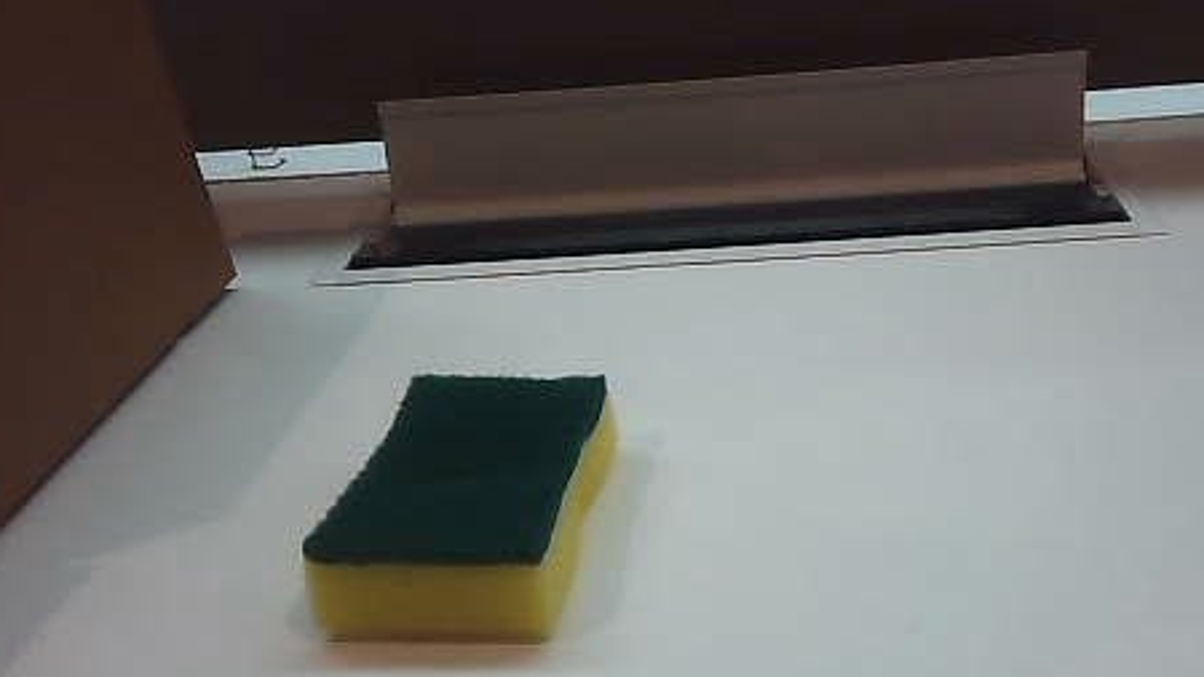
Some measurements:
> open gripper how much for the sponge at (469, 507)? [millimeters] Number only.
79
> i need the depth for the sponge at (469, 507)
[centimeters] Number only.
35.7
